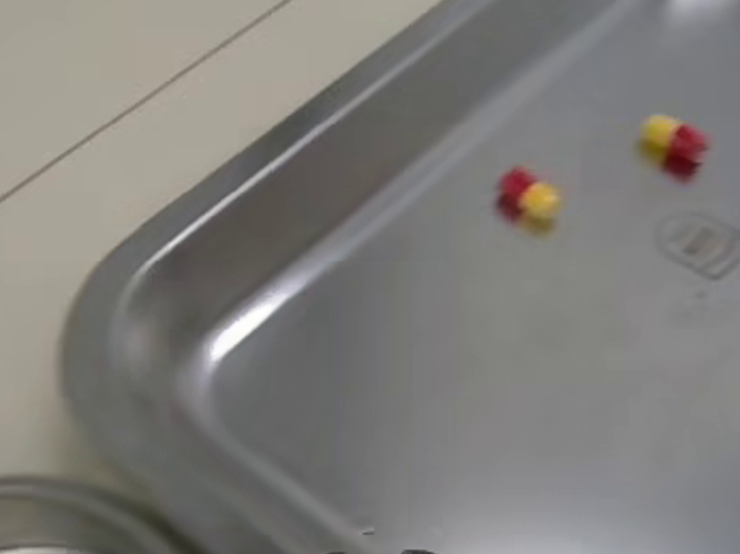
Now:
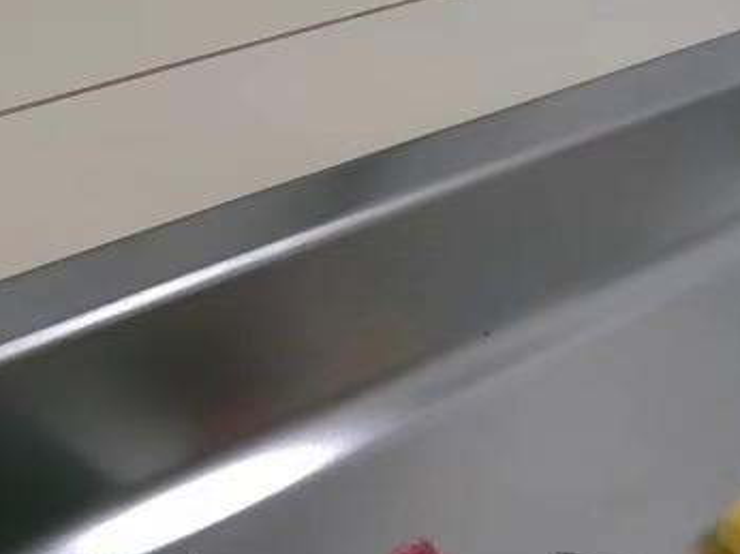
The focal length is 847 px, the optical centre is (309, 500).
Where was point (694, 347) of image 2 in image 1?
[610, 65]
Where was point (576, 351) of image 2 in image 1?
[553, 83]
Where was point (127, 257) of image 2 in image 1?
[357, 81]
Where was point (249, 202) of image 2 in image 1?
[394, 46]
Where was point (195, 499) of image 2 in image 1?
[408, 186]
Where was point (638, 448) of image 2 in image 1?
[596, 115]
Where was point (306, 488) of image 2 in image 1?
[453, 171]
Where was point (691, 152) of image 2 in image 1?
out of view
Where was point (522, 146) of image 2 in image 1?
out of view
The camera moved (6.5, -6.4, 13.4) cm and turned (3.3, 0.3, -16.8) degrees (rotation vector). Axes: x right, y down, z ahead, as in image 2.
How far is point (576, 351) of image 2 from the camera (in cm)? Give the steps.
Match in image 1: (553, 83)
Lens distortion: small
With the camera's turn undone = (553, 83) rotated by (-3.3, -0.3, 16.8) degrees = (643, 226)
Disparity in y = 226 − 351 = -125 px
Pixels from centre = 226 − 500 = -274 px
Depth = (focal length × move down − pixels from centre × move ahead) ÷ disparity = (847 × (-6.4) − (-274) × 13.4) ÷ (-125) = (-5420.8 − (-3671.6)) ÷ (-125) = -1749.2 ÷ (-125) = 14.0 cm
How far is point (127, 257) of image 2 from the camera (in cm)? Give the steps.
Match in image 1: (357, 81)
Lens distortion: small
With the camera's turn undone = (357, 81) rotated by (-3.3, -0.3, 16.8) degrees = (460, 170)
Disparity in x = 460 − 127 = 333 px
Pixels from centre = 460 − 309 = 151 px
Depth = (focal length × move right − pixels from centre × move ahead) ÷ disparity = (847 × 6.5 − 151 × 13.4) ÷ 333 = (5505.5 − 2023.4) ÷ 333 = 3482.1 ÷ 333 = 10.5 cm
